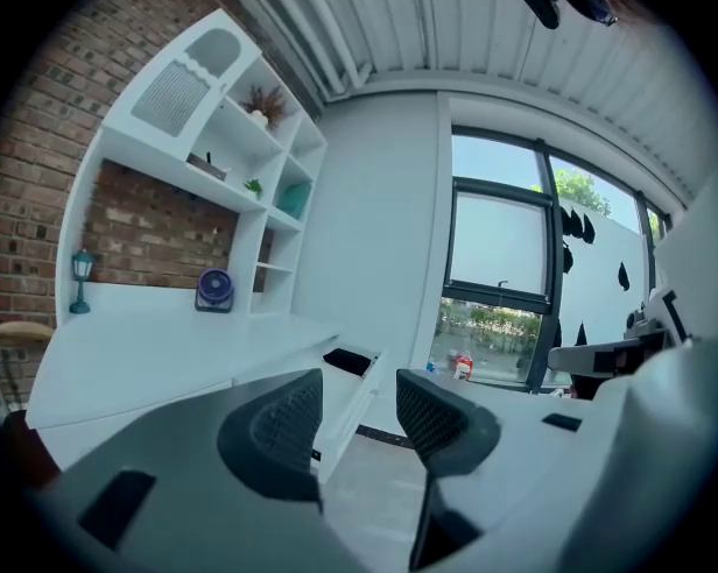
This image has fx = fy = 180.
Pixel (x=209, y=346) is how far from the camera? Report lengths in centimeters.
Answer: about 38.3 centimeters
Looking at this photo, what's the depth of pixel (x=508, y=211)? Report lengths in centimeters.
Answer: about 110.1 centimeters
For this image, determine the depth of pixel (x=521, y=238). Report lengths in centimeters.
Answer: about 106.8 centimeters
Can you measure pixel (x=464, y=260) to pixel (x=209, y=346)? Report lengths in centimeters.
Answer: about 147.5 centimeters
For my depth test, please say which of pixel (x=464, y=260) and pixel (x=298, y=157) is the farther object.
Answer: pixel (x=464, y=260)
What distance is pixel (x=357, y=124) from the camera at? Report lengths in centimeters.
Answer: about 110.4 centimeters
